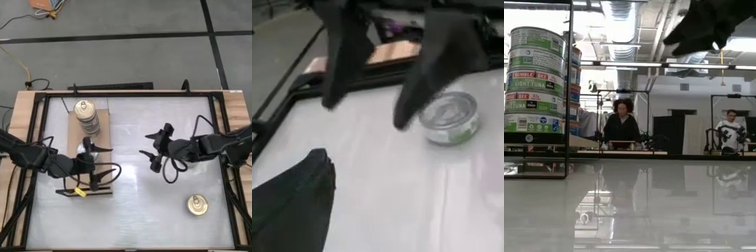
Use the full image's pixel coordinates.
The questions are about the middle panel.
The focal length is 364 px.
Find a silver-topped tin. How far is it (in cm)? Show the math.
Location: (448, 117)
Opposite edges: (423, 125), (478, 112)
Span in the image = sqrt((478 - 423)^2 + (125 - 112)^2) = 57 px
Real span ≈ 8.0 cm
Distance from the camera = focal length * real span / span in the image = 364 * 8.0 / 57 = 51.1 cm
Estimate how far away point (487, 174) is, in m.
0.452
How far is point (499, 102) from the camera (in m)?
0.560
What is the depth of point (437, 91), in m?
0.246
